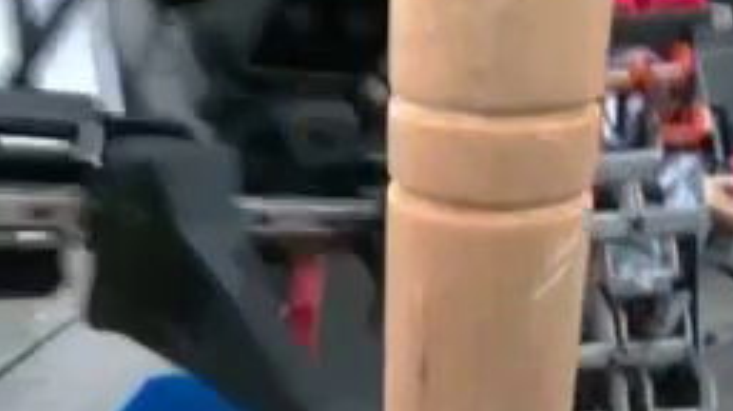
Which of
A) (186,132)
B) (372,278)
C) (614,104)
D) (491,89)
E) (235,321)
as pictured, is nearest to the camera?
(491,89)

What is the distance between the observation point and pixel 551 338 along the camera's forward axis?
7.5 cm

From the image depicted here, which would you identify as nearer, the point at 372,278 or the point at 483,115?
the point at 483,115

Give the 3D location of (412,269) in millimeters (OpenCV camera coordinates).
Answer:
(4, 5, 76)

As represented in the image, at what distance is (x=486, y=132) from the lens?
0.07 meters

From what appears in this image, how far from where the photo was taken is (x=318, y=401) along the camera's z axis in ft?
0.66

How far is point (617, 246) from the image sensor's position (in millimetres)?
2052

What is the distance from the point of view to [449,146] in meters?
0.07

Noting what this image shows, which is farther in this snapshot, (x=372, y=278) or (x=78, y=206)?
(x=372, y=278)

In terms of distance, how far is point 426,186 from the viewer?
0.239 ft

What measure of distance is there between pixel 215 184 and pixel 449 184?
16.0cm

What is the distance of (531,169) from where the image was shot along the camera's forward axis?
7.0 centimetres

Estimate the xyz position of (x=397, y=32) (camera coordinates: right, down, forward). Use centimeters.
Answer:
(0.2, -1.3, 7.3)

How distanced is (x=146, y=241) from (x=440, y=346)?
0.16 metres

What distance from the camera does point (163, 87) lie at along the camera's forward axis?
0.28 m

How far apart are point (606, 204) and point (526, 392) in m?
2.05

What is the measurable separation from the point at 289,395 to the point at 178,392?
2313 mm

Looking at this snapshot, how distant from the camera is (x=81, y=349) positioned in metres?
4.15

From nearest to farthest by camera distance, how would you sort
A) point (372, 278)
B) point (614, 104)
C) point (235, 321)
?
1. point (235, 321)
2. point (372, 278)
3. point (614, 104)

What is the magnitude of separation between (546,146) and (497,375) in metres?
0.02

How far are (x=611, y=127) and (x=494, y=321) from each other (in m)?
2.06

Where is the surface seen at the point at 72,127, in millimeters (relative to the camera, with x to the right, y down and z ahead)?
(-70, -18, 220)

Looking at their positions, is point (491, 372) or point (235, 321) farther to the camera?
point (235, 321)
